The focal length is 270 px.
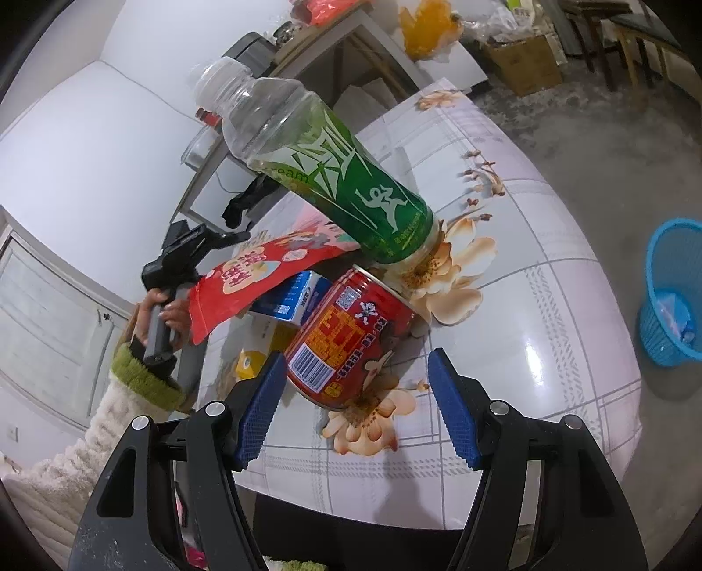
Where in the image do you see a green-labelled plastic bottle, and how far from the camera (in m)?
(334, 176), 0.167 m

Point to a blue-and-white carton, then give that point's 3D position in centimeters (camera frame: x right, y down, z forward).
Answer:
[294,299], at (-5.2, 0.8, 21.6)

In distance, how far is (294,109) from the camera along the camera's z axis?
13.5cm

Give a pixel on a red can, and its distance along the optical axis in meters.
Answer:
(347, 343), 0.165 meters

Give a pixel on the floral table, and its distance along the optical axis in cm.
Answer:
[548, 308], 13.3 cm

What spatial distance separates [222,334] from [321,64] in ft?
5.106

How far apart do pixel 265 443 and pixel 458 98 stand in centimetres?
53.9

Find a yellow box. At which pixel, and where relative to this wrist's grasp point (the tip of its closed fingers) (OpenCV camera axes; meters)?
(252, 365), offset (-0.118, 0.048, 0.148)

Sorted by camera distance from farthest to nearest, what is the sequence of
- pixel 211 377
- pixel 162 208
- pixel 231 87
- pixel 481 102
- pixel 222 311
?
pixel 162 208, pixel 481 102, pixel 211 377, pixel 222 311, pixel 231 87

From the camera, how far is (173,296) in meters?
0.302

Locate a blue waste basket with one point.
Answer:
(671, 299)

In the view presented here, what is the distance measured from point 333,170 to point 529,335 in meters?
0.160

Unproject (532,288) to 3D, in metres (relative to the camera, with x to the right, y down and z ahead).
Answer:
(0.110, -0.001, 0.146)

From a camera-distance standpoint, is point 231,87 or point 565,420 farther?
point 231,87

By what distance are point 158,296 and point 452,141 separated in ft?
1.374

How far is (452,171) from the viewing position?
245mm

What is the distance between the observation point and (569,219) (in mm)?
164

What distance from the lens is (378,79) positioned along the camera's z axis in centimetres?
98.9

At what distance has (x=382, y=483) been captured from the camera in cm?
14.9

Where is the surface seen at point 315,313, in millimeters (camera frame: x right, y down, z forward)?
(-29, 17, 185)

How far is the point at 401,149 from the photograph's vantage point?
0.337 m

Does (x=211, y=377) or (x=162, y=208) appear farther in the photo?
(x=162, y=208)

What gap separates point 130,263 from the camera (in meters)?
1.132
